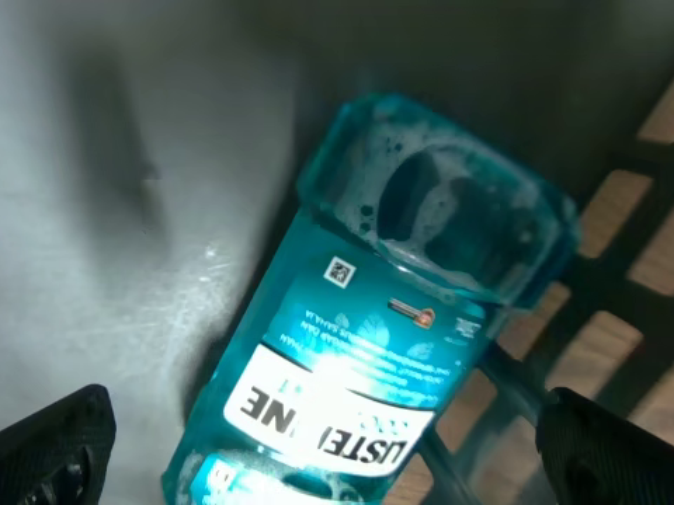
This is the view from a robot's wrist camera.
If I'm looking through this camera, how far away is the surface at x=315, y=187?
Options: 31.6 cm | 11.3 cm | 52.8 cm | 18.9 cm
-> 11.3 cm
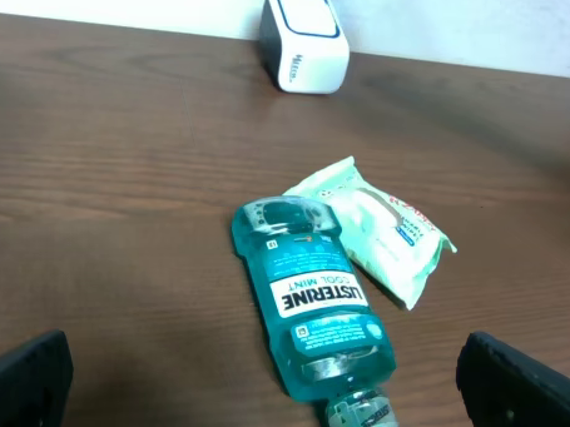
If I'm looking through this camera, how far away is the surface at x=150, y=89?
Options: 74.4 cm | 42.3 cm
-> 42.3 cm
